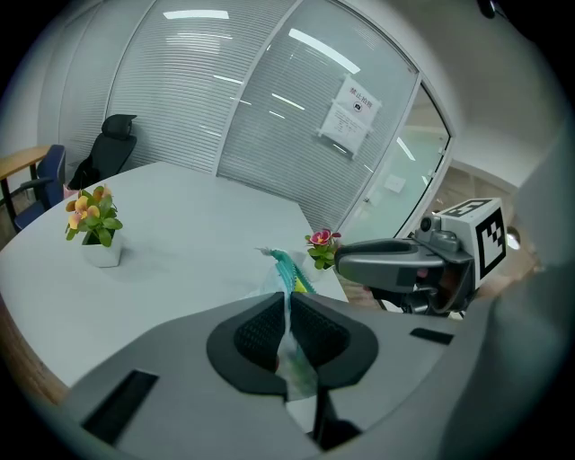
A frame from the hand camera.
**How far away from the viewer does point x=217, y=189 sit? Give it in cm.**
63.1

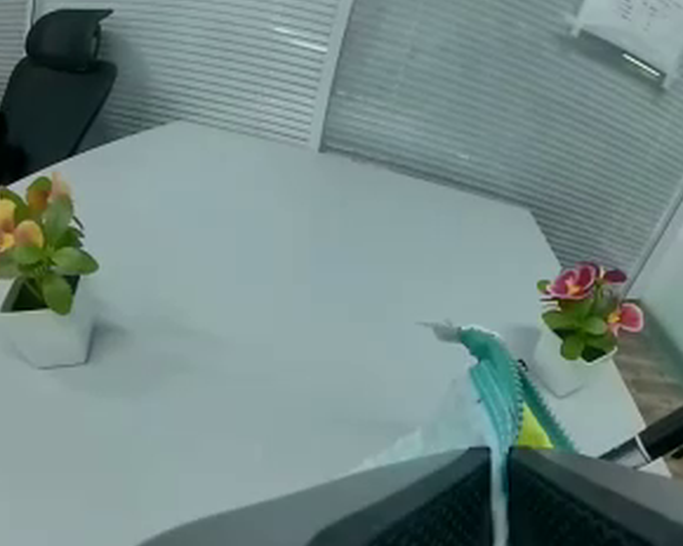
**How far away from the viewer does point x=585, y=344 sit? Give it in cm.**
27.5

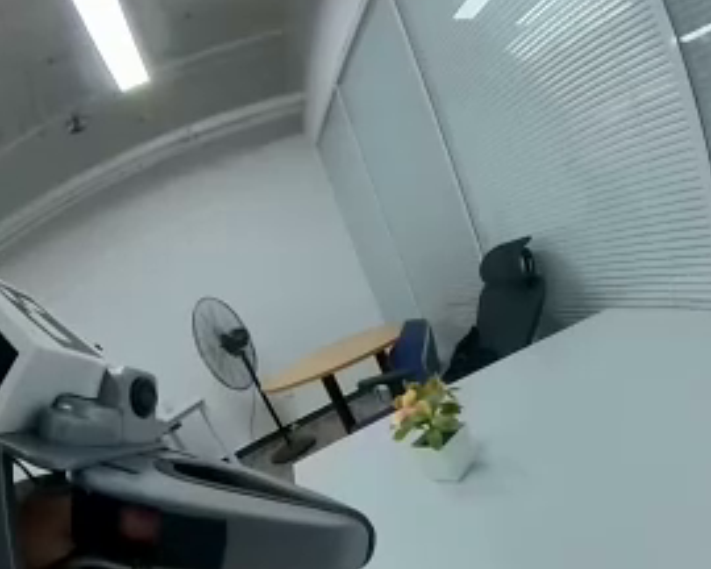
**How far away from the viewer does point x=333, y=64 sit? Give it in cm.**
265.7

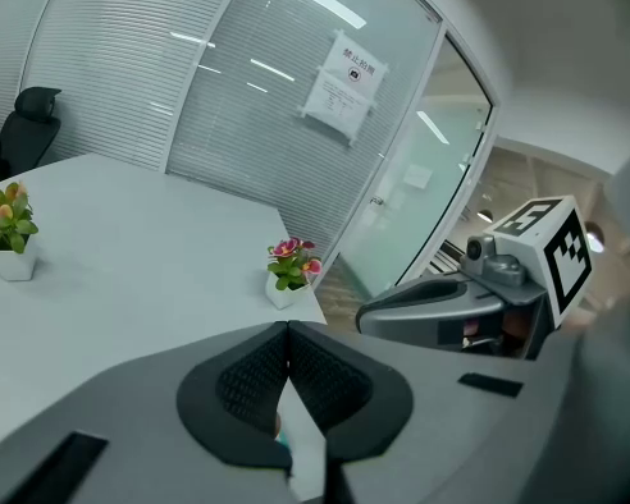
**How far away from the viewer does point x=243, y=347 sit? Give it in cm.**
7.4

